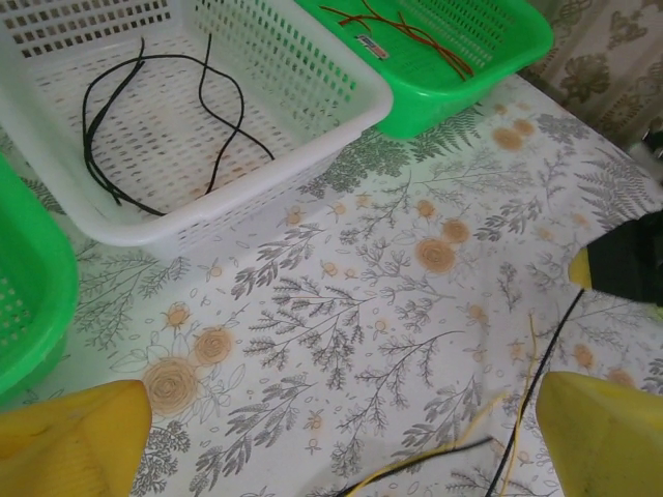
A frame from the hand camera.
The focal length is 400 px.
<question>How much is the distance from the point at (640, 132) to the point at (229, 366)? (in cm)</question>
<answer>~62.3cm</answer>
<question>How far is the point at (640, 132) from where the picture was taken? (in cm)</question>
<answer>Looks like 56.1cm.</answer>
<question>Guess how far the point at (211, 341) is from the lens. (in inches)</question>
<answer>About 12.4in.</answer>
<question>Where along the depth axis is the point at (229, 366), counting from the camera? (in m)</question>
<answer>0.309m from the camera.</answer>
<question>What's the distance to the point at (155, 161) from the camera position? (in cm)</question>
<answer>Close to 38.6cm.</answer>
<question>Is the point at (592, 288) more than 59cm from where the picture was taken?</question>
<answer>nope</answer>
